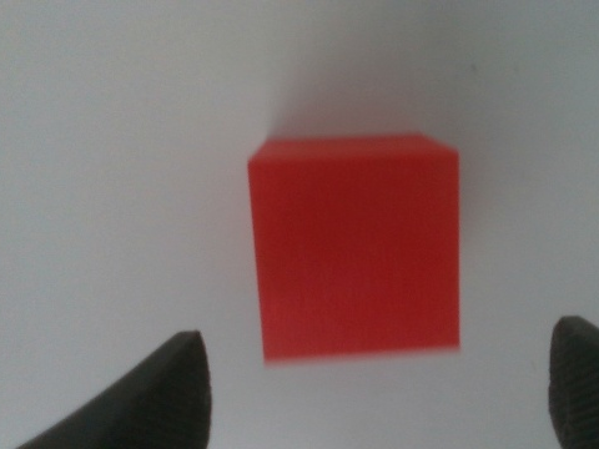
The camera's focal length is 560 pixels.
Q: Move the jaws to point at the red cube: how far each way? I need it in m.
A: Left 0.007 m, then up 0.016 m
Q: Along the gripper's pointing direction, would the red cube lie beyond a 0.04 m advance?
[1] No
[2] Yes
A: [1]
